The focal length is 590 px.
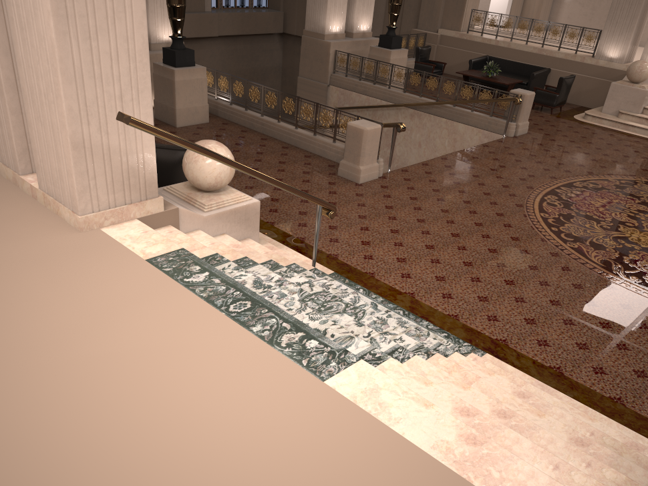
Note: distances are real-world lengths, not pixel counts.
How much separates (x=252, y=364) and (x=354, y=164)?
19.7 feet

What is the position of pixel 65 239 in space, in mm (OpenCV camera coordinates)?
(-1947, -21, 4440)

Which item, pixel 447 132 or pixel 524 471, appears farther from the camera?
pixel 447 132

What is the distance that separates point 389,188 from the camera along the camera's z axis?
887 centimetres

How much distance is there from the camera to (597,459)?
10.5 feet

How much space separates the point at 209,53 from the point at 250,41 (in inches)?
71.9

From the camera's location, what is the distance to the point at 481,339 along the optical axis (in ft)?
17.9

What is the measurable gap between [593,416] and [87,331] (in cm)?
367

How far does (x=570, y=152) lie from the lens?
11515 mm

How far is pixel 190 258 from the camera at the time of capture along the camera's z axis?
435cm

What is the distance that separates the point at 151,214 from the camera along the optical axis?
4.98 metres

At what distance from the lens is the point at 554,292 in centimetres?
644

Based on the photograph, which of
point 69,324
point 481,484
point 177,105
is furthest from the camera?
point 177,105

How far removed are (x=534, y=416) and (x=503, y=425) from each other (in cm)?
59

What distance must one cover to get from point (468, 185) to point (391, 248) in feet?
9.39

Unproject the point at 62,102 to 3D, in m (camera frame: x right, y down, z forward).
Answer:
(-1.80, -0.96, 4.18)

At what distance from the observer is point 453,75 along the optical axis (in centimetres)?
1776

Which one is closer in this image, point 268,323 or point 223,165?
point 268,323

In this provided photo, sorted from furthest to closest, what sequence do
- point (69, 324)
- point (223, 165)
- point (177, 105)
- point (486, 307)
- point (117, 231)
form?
point (177, 105) > point (486, 307) > point (223, 165) > point (117, 231) > point (69, 324)

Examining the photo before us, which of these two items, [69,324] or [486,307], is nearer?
[69,324]

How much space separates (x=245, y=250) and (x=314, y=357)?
2189 mm

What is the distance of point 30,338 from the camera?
3.32 m

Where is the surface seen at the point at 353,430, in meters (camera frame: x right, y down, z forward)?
(0.15, 0.94, 2.88)
